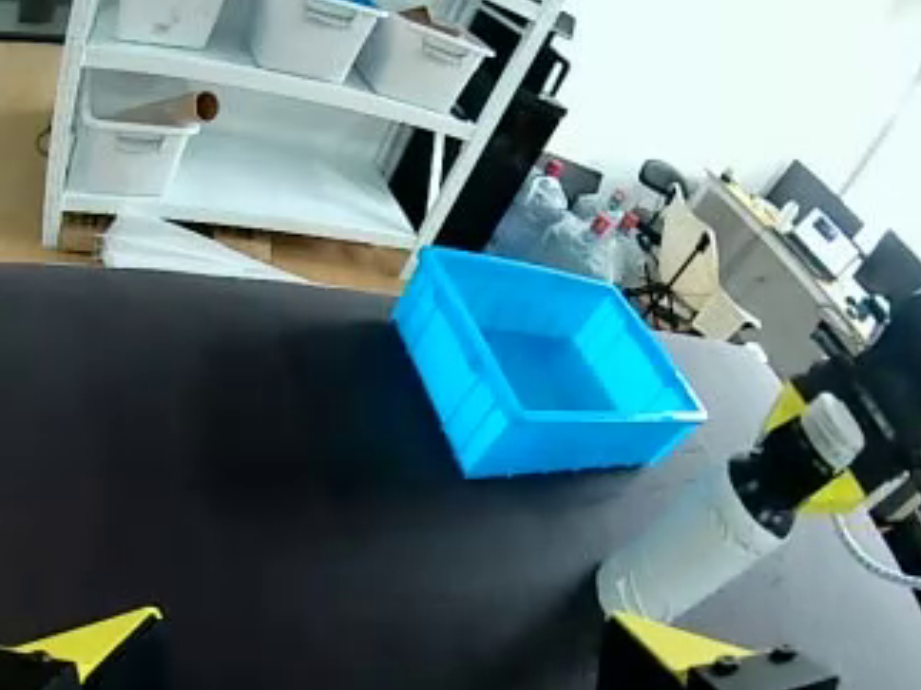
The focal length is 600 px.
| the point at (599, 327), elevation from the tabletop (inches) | 1.7 |
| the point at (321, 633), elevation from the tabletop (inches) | 0.0 |
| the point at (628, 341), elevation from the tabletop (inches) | 2.3 |
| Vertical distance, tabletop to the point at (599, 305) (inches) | 2.2 |
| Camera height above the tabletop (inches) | 11.1 |
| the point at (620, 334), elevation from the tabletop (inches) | 2.2 |
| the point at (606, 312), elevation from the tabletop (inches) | 2.2 |
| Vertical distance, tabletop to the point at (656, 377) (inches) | 2.4 |
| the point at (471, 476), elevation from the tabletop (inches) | 0.0 |
